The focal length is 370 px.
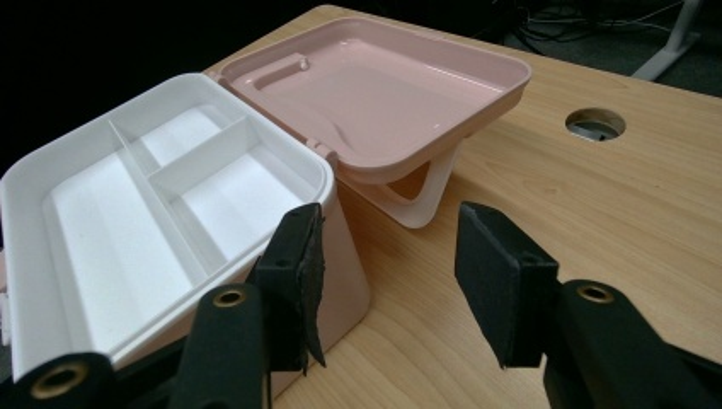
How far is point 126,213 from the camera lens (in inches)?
9.54

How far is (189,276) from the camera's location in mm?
194

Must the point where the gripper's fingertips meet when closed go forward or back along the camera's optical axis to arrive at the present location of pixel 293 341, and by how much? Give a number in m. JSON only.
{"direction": "back", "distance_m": 0.039}

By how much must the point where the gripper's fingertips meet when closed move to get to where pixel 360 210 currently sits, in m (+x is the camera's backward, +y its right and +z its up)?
(-0.230, -0.009, 0.001)

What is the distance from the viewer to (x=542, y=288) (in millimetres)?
69

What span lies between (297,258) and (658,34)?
2.012 meters

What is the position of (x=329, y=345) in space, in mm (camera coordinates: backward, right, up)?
(-257, -21, -98)

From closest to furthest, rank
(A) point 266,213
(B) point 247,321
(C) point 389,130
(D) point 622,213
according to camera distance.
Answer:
(B) point 247,321 → (A) point 266,213 → (C) point 389,130 → (D) point 622,213

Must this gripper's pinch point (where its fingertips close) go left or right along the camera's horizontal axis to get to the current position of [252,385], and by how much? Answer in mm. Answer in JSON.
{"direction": "left", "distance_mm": 23}

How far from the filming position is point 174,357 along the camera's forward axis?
0.065 metres

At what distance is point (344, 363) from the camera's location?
254mm

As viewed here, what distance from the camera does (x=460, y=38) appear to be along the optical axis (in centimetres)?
50.3

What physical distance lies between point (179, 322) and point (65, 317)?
8.8 centimetres

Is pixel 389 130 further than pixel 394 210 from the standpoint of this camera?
No

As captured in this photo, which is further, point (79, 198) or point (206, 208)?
point (79, 198)

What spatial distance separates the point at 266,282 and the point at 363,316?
0.687 feet

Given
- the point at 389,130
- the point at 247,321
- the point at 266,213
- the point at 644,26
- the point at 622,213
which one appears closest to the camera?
the point at 247,321

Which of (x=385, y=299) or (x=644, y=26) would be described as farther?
(x=644, y=26)

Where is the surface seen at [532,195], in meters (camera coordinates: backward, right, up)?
(-0.313, 0.145, 0.008)

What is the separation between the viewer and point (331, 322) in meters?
0.243

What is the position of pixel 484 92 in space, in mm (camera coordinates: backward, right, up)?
(-278, 93, 84)

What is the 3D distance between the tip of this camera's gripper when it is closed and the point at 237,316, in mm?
59

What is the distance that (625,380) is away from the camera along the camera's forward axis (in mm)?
48

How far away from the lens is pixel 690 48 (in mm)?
1391

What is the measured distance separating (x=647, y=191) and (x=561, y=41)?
165.4cm

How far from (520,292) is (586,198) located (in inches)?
10.94

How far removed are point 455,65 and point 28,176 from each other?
12.95 inches
